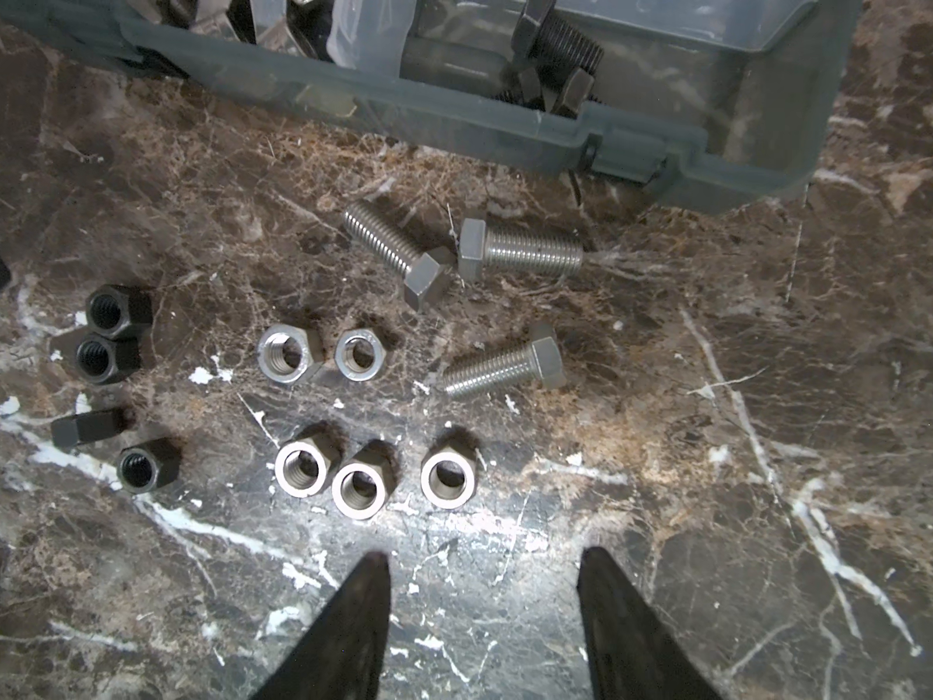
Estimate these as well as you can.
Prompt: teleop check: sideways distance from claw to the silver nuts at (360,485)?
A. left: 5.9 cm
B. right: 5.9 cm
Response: A. left: 5.9 cm

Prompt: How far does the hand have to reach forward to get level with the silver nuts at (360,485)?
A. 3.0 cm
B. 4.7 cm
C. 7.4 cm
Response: C. 7.4 cm

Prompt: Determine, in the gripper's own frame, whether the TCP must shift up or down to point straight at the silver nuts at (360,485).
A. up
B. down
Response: B. down

